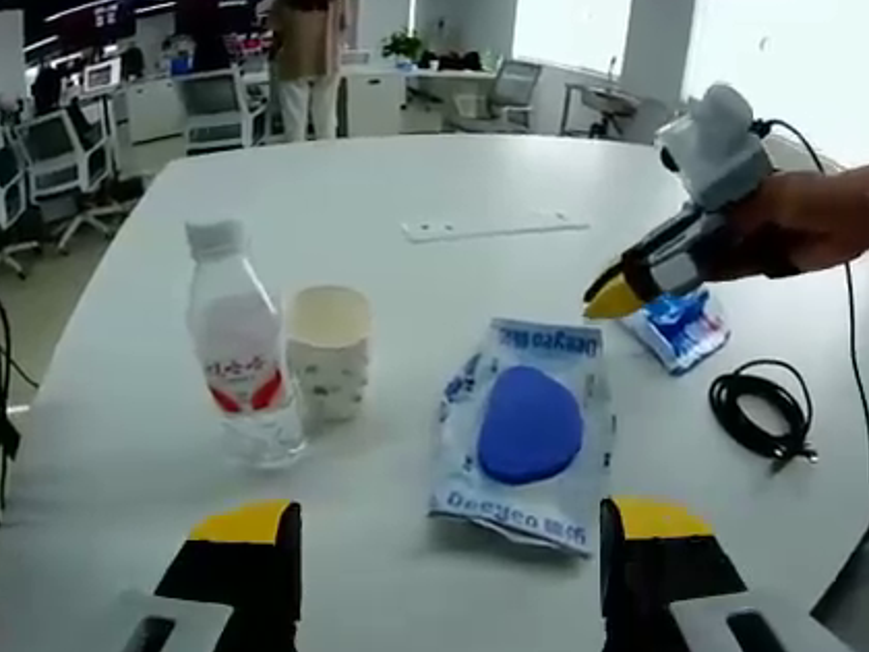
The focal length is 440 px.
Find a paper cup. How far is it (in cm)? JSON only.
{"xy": [325, 315], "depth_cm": 29.1}
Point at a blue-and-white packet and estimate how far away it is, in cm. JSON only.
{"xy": [551, 512], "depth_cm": 25.1}
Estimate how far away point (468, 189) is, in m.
0.736
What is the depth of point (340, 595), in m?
0.200
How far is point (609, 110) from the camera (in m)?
2.706
